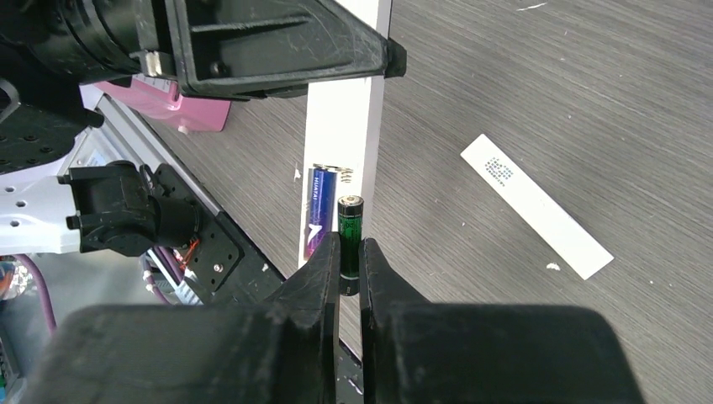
Please say if the purple-blue cylindrical battery at (316,215) is on the left or right of the tool.
(A) left
(B) right
A
How much farther forward along the gripper's pointing direction is the purple-blue cylindrical battery at (316,215) than the fingertips? A rough figure will do.
2 cm
How far away from the fingertips is the green cylindrical battery at (350,223)?
(A) 4 cm
(B) 2 cm
B
